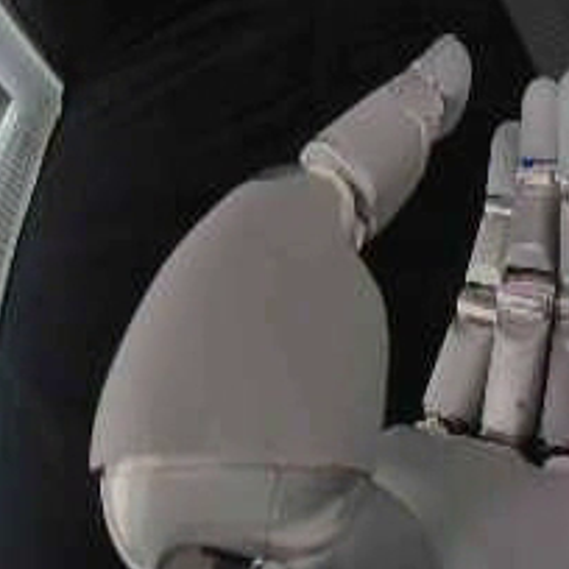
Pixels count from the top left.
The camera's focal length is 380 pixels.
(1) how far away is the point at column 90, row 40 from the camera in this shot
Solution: Roughly 1.79 m
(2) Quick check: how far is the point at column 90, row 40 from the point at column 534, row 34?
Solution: Roughly 2.13 m
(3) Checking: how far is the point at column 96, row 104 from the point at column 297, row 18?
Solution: Roughly 1.14 m
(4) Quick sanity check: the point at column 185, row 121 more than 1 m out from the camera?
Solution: Yes
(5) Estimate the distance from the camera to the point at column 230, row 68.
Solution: Roughly 1.43 m
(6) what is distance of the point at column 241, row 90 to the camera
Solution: Roughly 1.36 m
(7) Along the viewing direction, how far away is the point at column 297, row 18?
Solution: Roughly 1.33 m
